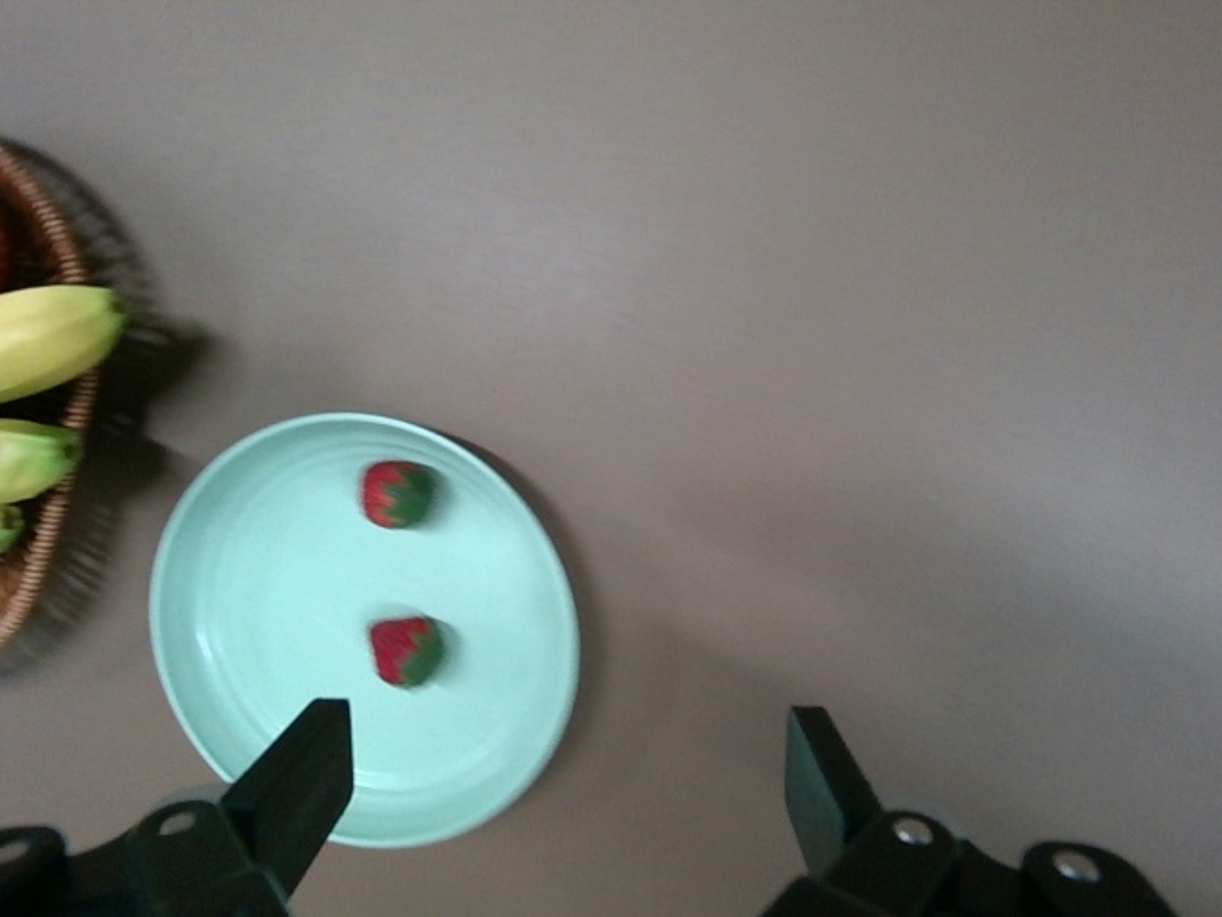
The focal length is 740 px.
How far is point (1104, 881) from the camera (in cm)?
9.2
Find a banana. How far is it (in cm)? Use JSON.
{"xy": [50, 337], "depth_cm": 28.7}
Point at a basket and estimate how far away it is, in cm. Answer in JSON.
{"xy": [39, 554], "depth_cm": 33.3}
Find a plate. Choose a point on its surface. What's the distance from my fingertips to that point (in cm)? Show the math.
Where the fingertips would meet: pixel (570, 746), depth: about 16.4 cm
Plate: pixel (258, 574), depth: about 35.2 cm
Ahead = object depth - fingertip depth = 35.2 - 16.4 = 18.8 cm
Right of the fingertips: about -16.1 cm
Down from the fingertips: about -1.1 cm
Distance = sqrt(ahead^2 + right^2 + down^2) = sqrt(18.8^2 + (-16.1)^2 + (-1.1)^2) = 24.8 cm
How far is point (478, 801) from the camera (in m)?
0.33
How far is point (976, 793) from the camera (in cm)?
32.4
